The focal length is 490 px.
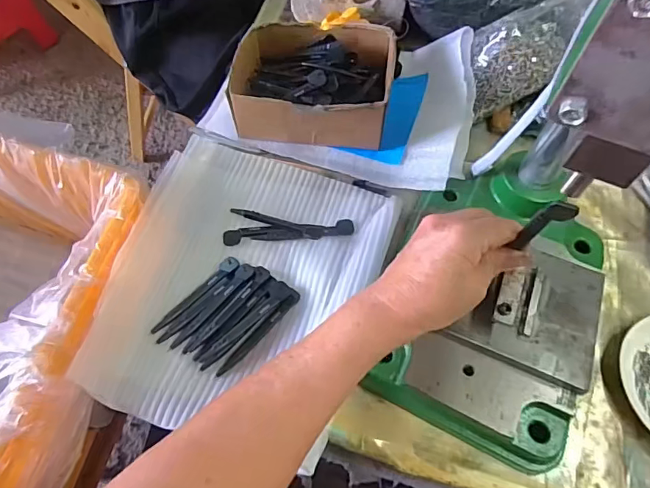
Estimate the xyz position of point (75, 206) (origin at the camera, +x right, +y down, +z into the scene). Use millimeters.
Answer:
(-263, -39, 486)

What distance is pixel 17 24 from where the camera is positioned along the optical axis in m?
1.17

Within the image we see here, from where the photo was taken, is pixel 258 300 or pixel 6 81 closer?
pixel 258 300

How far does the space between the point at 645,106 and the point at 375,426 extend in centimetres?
29.1

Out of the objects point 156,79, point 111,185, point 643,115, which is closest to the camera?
point 643,115

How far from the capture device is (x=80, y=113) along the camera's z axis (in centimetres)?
117.3

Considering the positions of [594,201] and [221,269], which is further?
[594,201]

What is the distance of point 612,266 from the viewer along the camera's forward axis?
0.49m

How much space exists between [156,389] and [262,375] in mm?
138

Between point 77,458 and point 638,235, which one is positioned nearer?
point 77,458

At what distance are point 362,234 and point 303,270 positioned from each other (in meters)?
0.07

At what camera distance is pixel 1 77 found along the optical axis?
1176mm

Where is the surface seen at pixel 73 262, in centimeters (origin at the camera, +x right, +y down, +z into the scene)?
(-22.3, 1.6, 41.5)

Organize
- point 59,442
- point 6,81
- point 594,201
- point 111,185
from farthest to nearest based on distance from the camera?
1. point 6,81
2. point 594,201
3. point 111,185
4. point 59,442

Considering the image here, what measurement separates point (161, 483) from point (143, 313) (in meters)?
0.19

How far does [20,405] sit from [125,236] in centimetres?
15.8

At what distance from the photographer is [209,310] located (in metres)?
0.43

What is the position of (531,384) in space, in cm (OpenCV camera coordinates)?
(14.9, 10.1, 39.1)

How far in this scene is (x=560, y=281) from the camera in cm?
41.8

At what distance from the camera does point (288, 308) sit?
0.44 m

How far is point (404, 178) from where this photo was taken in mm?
494

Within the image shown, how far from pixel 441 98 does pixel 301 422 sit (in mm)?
368

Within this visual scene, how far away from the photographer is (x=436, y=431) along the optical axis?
40.4 centimetres
